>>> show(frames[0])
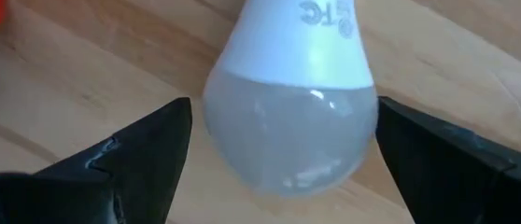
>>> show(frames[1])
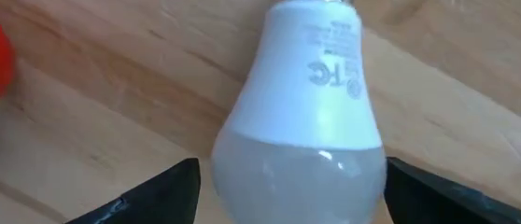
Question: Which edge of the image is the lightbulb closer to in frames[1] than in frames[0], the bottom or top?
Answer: bottom

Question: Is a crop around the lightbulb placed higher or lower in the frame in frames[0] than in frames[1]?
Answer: higher

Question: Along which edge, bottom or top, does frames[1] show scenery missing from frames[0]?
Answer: top

